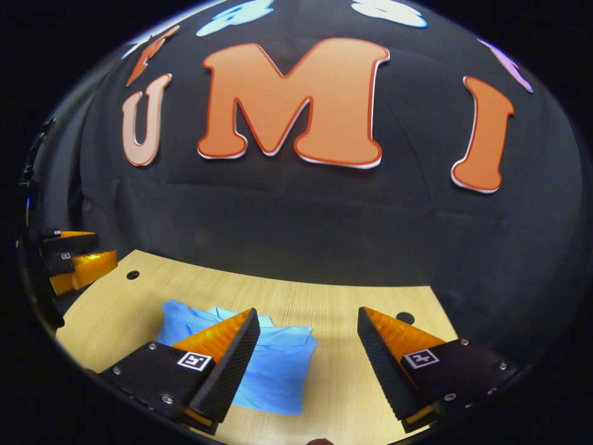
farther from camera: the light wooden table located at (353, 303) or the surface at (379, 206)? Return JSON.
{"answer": "light wooden table located at (353, 303)"}
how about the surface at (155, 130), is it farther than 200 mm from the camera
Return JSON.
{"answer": true}
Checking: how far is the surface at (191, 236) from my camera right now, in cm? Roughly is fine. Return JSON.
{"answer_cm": 49}
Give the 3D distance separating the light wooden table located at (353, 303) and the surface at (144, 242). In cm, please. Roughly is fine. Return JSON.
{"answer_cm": 72}
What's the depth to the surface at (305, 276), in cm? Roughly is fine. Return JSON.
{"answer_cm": 50}
